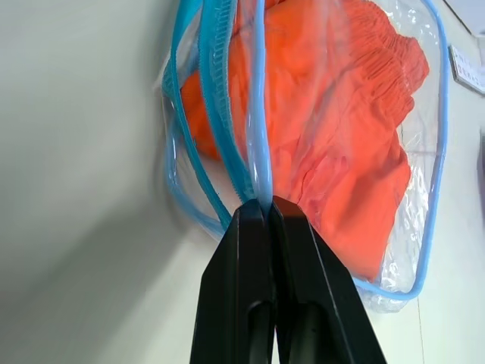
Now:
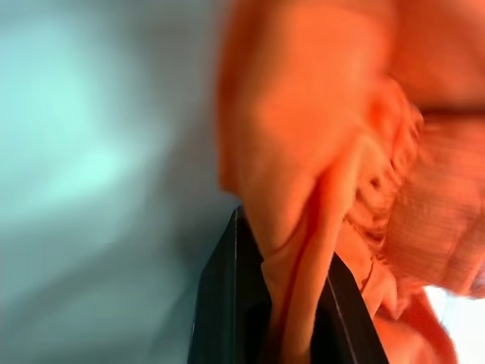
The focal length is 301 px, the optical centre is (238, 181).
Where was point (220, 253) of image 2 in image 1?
on the gripper
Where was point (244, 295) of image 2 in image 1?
on the gripper
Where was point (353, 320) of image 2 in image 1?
on the gripper
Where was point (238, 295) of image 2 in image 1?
on the gripper
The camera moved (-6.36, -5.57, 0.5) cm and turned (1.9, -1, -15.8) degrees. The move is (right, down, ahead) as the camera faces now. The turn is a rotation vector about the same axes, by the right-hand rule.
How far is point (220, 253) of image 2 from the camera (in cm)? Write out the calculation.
In image 1: it moves with the camera, so can't triangulate
Estimated depth ≈ 6.6 cm
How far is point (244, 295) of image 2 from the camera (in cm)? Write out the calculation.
In image 1: it moves with the camera, so can't triangulate
Estimated depth ≈ 5.7 cm
